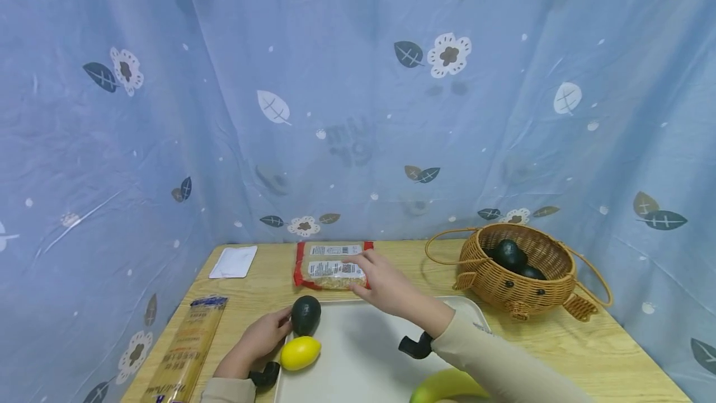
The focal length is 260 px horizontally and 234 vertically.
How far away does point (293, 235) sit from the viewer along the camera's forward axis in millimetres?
785

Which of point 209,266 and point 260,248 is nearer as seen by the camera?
point 209,266

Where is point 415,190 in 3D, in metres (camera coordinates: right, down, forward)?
(0.153, -0.032, 0.682)

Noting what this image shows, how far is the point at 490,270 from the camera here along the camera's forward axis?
0.552 metres

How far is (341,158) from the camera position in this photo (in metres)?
0.622

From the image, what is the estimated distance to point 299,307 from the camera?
55.2 centimetres

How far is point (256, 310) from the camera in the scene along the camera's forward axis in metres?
0.608

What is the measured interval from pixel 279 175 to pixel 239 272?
30.8 centimetres

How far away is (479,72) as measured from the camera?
1.679 feet

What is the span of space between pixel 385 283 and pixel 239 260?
1.587 feet

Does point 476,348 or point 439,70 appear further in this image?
point 439,70

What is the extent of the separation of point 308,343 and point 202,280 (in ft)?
1.206

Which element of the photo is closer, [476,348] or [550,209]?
[476,348]

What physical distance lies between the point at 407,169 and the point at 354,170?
0.429 ft

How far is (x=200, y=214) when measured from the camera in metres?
0.692

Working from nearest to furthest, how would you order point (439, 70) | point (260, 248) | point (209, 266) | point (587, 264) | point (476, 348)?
point (476, 348), point (439, 70), point (587, 264), point (209, 266), point (260, 248)

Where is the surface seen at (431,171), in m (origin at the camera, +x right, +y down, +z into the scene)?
(0.185, -0.084, 0.645)

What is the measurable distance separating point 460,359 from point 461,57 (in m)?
0.559

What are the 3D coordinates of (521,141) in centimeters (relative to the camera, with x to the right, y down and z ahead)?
(38.8, -15.6, 61.3)

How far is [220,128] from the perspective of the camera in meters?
0.560

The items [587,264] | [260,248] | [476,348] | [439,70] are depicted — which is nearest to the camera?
[476,348]

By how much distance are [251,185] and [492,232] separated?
650 millimetres

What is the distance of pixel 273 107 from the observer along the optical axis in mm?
537
